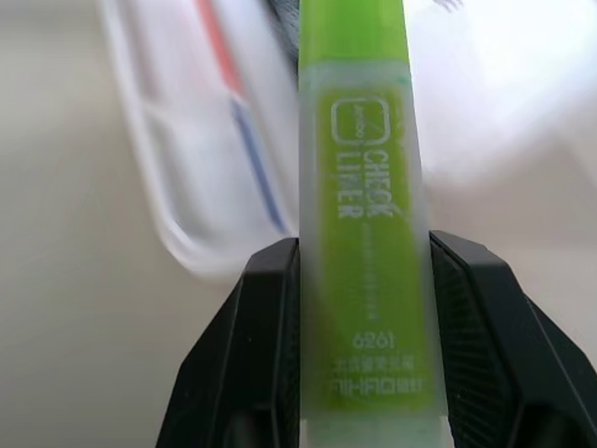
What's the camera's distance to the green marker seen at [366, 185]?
~8.9 centimeters
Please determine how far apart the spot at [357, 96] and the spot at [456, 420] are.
~6.1 centimeters
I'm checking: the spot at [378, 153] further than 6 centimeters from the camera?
yes
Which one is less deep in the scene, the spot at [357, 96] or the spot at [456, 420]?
the spot at [456, 420]
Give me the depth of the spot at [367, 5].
~10.4 centimeters
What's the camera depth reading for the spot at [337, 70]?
~9.8 centimeters
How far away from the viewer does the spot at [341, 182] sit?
~8.9 centimeters
